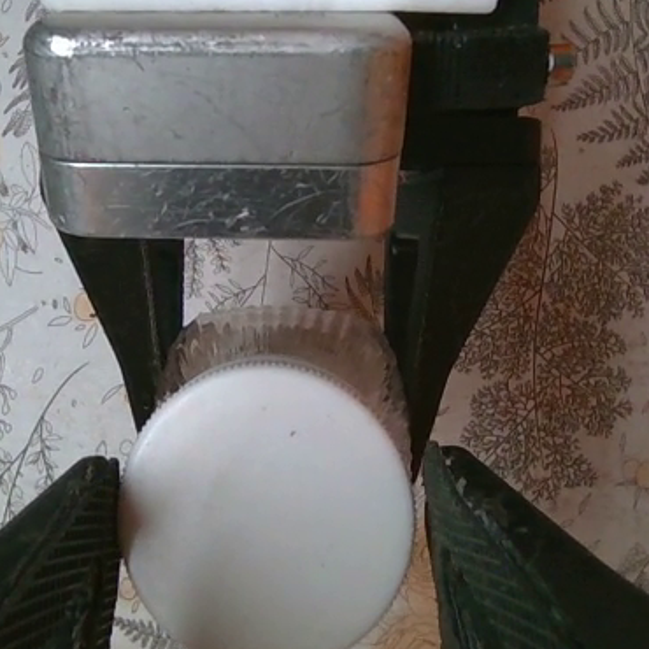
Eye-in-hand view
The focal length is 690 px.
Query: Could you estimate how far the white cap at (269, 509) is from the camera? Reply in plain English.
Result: The picture puts the white cap at (269, 509) at a depth of 0.09 m.
